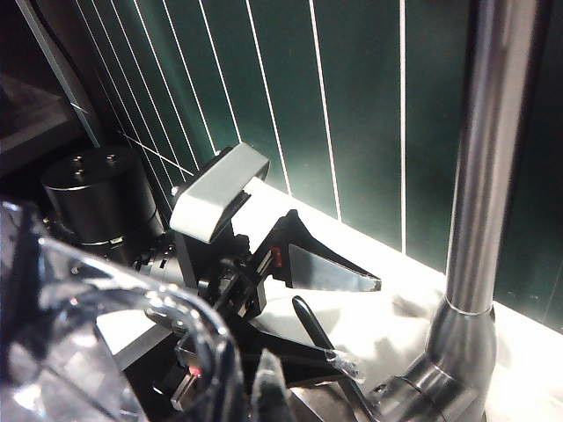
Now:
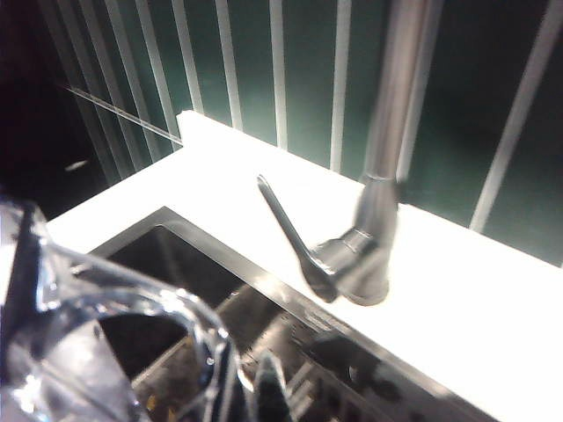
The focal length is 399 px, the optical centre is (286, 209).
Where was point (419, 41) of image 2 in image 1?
[519, 153]
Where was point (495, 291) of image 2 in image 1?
out of view
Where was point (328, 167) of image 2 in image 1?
[396, 247]
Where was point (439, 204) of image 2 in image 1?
[551, 314]
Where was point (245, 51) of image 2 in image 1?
[293, 116]
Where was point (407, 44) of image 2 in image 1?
[500, 159]
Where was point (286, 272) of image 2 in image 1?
hidden
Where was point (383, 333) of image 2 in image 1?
out of view
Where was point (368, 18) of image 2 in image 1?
[439, 83]
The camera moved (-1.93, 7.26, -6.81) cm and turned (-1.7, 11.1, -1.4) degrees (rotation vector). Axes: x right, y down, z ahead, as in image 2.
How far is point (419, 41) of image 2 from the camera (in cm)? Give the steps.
In image 1: (519, 153)
Lens distortion: small
With the camera's turn undone = (519, 153) rotated by (1.7, -11.1, 1.4) degrees = (427, 151)
Shift in y = 151 - 41 = 110 px
Pixels from centre = 151 - 209 = -58 px
Depth = (focal length * move down - pixels from centre * move ahead) / shift = (399 * 7.26 - (-58) * (-6.81)) / 110 = (2896.74 - 394.98) / 110 = 2501.76 / 110 = 22.7 cm
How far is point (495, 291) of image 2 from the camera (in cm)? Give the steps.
In image 1: out of view, so can't triangulate
Depth by eye ≈ 37.1 cm
